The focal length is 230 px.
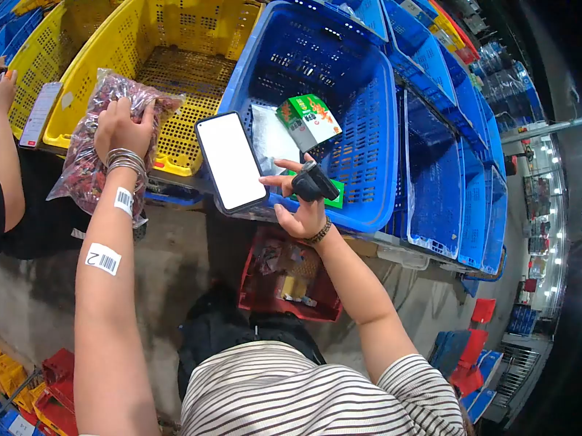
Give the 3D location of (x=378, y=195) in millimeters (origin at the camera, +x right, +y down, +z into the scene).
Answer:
(220, -55, 529)

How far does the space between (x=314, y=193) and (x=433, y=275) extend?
2.32 m

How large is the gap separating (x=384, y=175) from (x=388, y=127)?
0.464 feet

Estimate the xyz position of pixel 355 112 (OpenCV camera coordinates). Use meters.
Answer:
(0.220, -0.340, 0.653)

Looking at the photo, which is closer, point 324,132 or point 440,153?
point 324,132

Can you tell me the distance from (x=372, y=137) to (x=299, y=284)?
3.559 feet

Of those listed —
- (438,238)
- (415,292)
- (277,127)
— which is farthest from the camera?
(415,292)

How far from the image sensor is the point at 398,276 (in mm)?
1795

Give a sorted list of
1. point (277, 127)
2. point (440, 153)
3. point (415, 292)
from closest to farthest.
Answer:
point (277, 127) → point (440, 153) → point (415, 292)

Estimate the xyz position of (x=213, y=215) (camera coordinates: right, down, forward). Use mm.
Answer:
(-415, -11, 1157)

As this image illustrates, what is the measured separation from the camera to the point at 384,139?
544 mm

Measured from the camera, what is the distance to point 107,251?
0.17 metres

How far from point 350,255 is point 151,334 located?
4.171 feet

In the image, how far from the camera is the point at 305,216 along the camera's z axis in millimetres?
323

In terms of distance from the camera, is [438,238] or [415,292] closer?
[438,238]

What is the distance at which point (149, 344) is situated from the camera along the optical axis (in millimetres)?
988

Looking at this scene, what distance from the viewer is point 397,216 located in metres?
0.61

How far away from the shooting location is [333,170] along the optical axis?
746mm

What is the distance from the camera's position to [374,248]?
171.9 centimetres

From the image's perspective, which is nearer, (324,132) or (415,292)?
(324,132)

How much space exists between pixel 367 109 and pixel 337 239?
47.0 centimetres

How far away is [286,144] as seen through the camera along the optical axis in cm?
63.4

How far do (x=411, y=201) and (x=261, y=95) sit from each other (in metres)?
0.79
